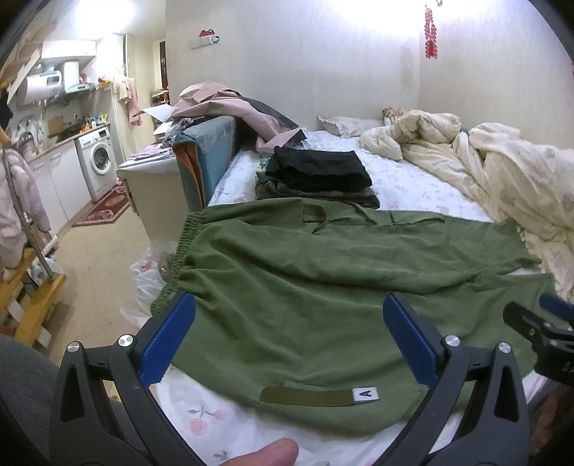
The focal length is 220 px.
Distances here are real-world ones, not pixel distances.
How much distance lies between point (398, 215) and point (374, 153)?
653 millimetres

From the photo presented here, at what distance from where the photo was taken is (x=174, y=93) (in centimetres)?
133.5

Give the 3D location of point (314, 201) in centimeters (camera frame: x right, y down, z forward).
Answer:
(6.5, -7.1, 53.4)

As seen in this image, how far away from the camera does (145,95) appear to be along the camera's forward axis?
7.672 feet

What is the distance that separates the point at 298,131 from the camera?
1.009m

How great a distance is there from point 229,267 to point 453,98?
182.8cm

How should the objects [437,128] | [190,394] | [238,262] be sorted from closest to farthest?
[190,394], [238,262], [437,128]

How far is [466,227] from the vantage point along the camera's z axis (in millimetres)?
482

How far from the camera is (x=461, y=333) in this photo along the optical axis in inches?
9.65

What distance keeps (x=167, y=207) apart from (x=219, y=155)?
1.037 feet

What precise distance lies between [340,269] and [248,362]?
8.30 inches

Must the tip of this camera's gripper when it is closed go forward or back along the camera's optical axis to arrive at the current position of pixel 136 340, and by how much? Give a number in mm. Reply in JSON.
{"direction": "back", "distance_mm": 68}

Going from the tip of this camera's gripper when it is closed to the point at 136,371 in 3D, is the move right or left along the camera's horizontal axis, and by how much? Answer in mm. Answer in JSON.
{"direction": "left", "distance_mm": 55}

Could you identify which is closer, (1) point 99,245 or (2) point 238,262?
(2) point 238,262

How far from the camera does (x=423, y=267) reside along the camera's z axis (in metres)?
0.385

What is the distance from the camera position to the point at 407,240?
0.457 metres

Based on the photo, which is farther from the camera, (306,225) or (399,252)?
(306,225)

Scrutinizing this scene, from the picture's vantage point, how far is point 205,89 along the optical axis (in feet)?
3.892

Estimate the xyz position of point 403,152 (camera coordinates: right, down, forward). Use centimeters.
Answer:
(61.8, -41.9, 102.4)

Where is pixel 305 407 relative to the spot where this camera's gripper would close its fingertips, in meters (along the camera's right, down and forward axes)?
(0.019, 0.156, 0.052)

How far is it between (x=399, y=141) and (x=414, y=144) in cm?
9.1

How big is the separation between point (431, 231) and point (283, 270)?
383 mm

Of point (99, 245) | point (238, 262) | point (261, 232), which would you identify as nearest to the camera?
point (238, 262)

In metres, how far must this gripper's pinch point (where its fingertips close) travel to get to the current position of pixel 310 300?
0.216

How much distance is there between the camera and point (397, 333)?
8.5cm

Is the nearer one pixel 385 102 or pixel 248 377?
pixel 248 377

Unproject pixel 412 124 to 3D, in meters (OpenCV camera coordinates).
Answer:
(0.649, -0.555, 0.932)
